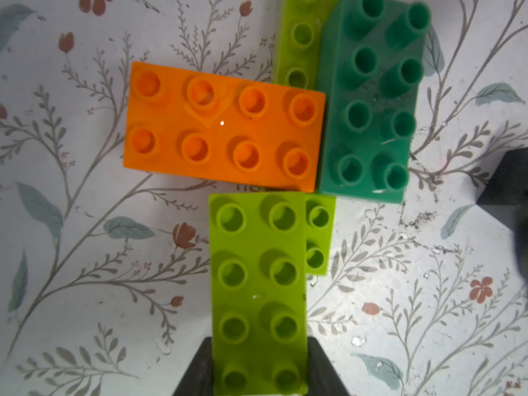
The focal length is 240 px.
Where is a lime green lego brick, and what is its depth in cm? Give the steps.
Pixel: (257, 241)
Edge pixels: (212, 294), (304, 293)
Apparent size = √((304 - 212)² + (294 - 293)²) = 92 px
Physical size ≈ 2.9 cm
Depth = focal length · physical size / apparent size = 240 · 2.9 / 92 = 7.6 cm
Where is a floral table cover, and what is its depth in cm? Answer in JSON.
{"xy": [73, 303], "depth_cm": 11.3}
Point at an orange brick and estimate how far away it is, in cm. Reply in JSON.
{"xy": [217, 127], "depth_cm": 8.2}
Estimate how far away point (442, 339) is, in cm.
12.7
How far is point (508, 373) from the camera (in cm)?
13.1
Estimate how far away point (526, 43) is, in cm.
11.8
